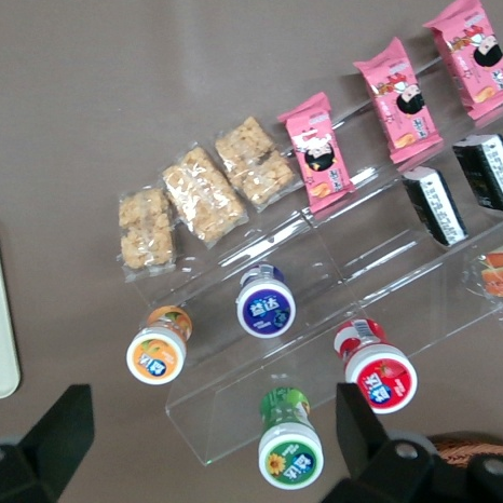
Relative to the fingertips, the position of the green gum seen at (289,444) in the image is lower.
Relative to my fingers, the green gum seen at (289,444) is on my right.
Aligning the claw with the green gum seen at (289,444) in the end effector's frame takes 1.9 in to the right and 5.5 in down.
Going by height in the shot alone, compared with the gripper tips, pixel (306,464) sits lower.
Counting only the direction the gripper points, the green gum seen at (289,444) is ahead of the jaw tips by 7.1 in.
